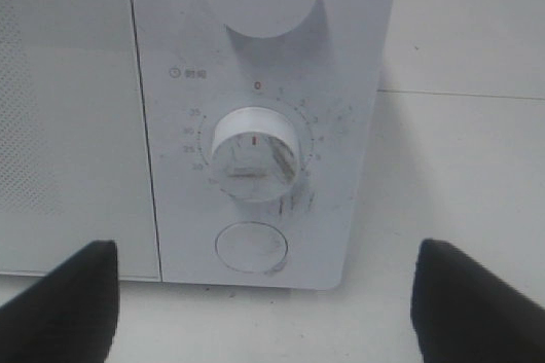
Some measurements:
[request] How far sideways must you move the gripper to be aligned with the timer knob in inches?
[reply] 0.1 to the left
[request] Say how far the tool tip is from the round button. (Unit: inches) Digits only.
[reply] 5.4
